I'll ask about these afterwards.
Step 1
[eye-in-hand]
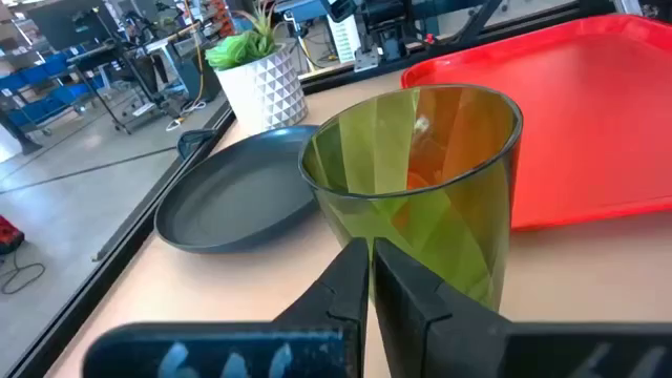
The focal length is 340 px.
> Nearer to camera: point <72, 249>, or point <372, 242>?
point <372, 242>
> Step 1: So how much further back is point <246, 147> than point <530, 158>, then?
14.8 cm
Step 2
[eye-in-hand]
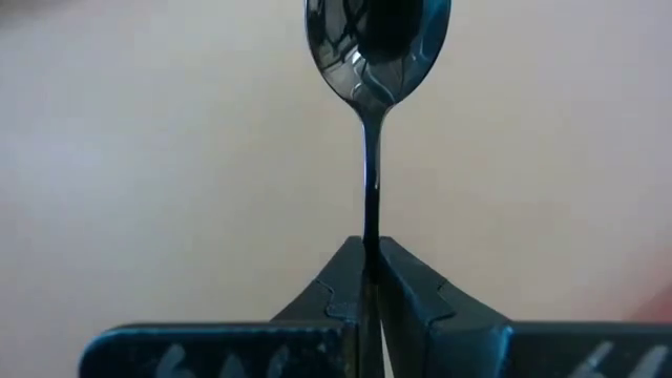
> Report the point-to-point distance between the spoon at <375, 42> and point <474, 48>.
10.4 cm
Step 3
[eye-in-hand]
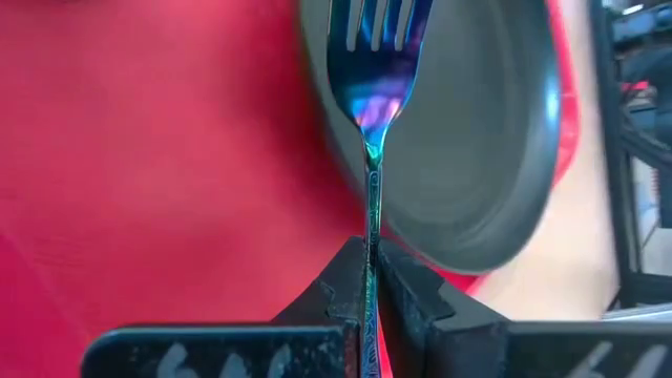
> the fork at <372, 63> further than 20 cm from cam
no
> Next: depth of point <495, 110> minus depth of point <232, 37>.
10.2 cm
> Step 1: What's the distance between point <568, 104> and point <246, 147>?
42.5 cm
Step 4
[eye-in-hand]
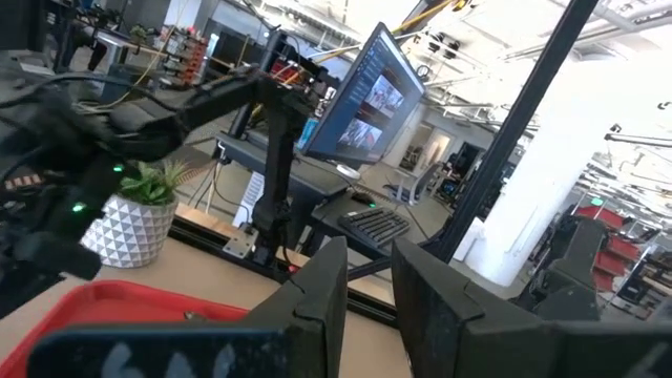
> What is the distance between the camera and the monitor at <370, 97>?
110.1 cm
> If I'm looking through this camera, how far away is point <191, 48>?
499.1 cm
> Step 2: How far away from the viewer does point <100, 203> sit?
16.2 cm
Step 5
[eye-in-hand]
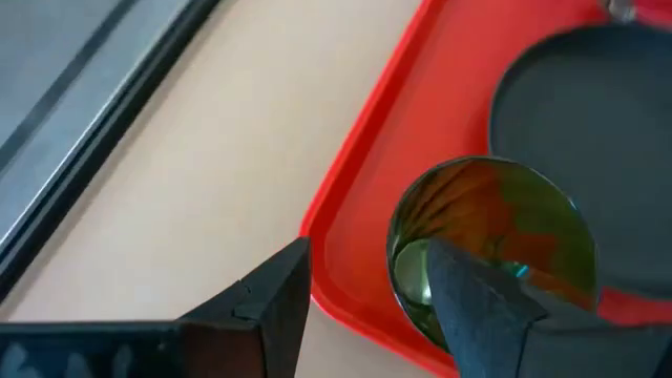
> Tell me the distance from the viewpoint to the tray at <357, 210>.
30.0 cm
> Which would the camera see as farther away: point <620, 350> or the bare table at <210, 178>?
the bare table at <210, 178>
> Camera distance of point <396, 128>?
31.4 cm
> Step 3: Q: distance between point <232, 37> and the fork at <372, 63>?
6.7 cm
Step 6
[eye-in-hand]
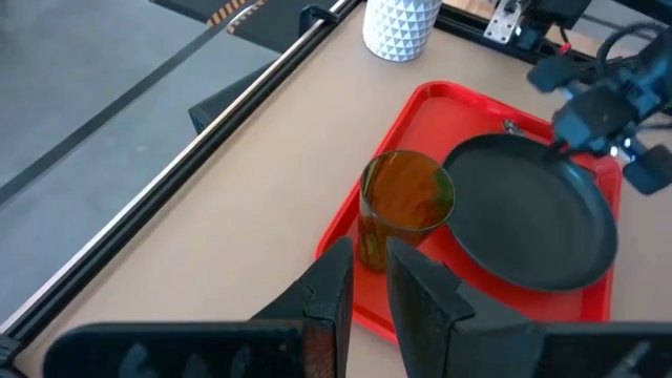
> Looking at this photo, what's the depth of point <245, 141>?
50.5 cm
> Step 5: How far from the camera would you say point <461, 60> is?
32.6 cm
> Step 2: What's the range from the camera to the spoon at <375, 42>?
8.5 cm
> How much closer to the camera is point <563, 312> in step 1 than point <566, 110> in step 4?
396.9 cm
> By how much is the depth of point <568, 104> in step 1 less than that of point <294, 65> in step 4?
76.7 cm
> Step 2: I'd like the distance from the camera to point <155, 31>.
16.0 cm
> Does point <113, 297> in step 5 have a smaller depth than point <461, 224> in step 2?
no
